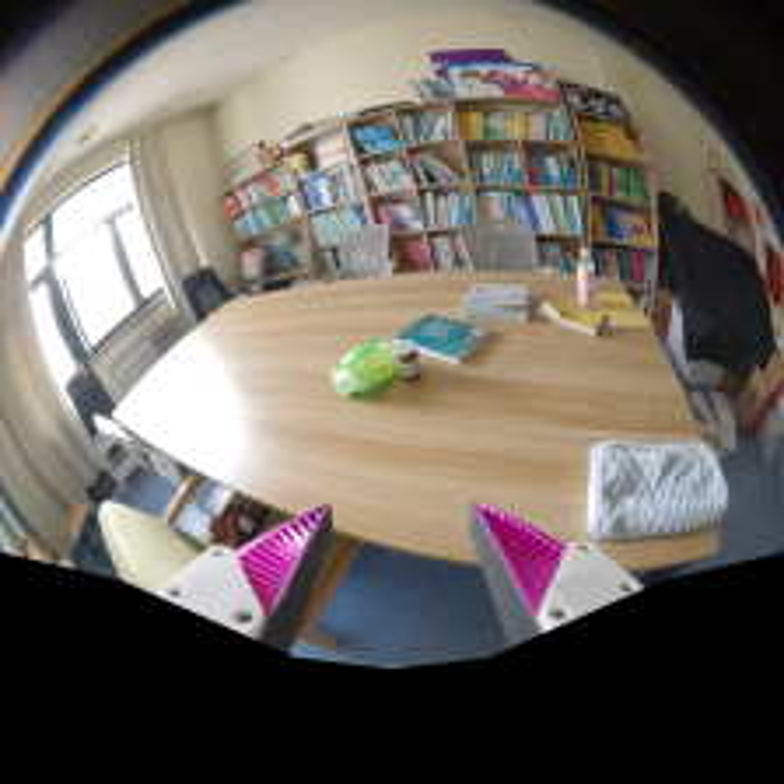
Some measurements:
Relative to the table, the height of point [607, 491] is 3.6 centimeters.
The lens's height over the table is 47.1 centimeters.
